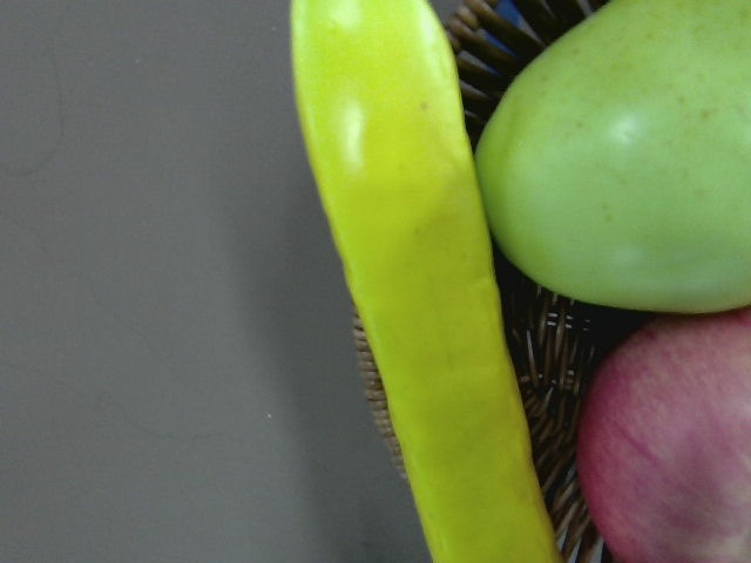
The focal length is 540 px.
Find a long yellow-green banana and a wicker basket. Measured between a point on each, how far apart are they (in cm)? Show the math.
Long yellow-green banana: at (377, 82), depth ≈ 10.5 cm
Wicker basket: at (559, 337), depth ≈ 18.4 cm
Offset in the image plane ≈ 8.5 cm
Depth offset = 18.4 − 10.5 = 7.9 cm
Distance = √(offset in the image plane² + depth offset²) = √(8.5² + 7.9²) = 11.6 cm
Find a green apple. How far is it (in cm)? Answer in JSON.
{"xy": [614, 149], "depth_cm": 9.9}
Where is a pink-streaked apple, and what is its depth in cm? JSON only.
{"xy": [663, 456], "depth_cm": 12.0}
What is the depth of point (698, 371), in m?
0.12
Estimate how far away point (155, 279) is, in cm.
23.2
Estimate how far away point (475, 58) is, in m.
0.14
